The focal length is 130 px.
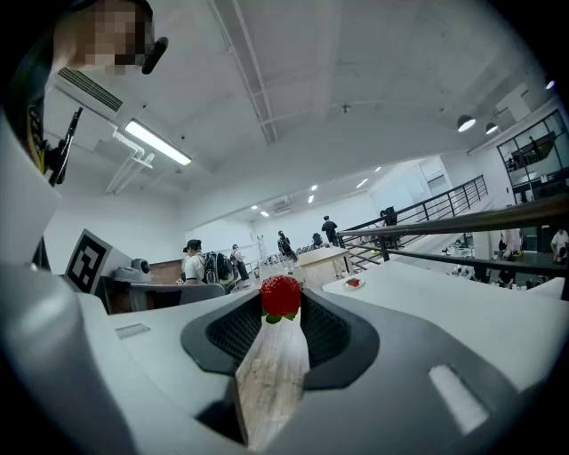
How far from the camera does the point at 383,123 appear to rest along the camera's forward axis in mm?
2562

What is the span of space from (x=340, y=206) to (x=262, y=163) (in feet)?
14.16

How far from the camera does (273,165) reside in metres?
2.88

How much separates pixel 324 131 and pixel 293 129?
0.74 meters

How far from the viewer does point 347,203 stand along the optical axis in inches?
231.10

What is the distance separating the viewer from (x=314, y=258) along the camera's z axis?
2.23 metres

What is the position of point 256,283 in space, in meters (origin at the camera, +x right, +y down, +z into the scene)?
(-0.975, 2.067, 4.335)

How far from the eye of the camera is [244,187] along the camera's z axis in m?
2.93

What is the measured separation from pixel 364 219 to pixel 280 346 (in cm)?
613.5

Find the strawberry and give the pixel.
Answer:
(280, 296)

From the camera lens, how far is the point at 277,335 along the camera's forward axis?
4.934 feet

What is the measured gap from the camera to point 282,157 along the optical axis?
2.86 meters

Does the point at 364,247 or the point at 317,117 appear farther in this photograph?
the point at 317,117

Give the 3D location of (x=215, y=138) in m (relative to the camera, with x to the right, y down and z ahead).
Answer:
(-1.355, -1.684, 2.192)

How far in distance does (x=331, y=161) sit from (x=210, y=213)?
10.102 ft

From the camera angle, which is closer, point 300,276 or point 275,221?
point 300,276

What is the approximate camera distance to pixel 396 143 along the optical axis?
2577mm

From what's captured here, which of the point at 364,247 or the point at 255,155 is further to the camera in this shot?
the point at 255,155
